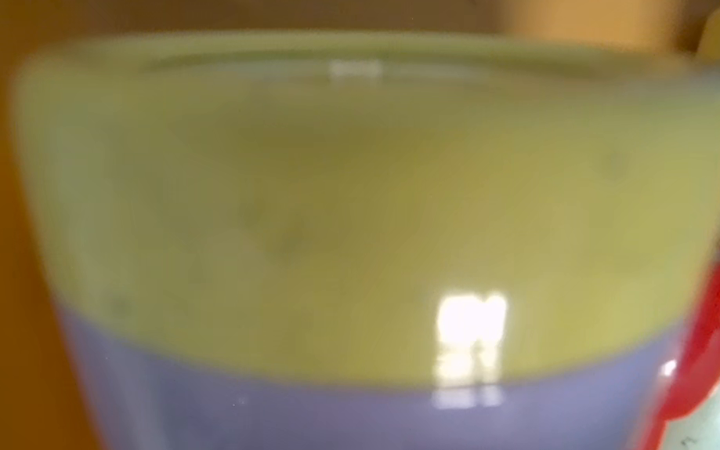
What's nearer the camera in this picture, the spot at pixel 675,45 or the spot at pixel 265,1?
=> The spot at pixel 265,1
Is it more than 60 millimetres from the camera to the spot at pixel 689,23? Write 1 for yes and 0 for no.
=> 1
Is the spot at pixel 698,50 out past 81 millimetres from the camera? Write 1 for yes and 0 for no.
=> 1
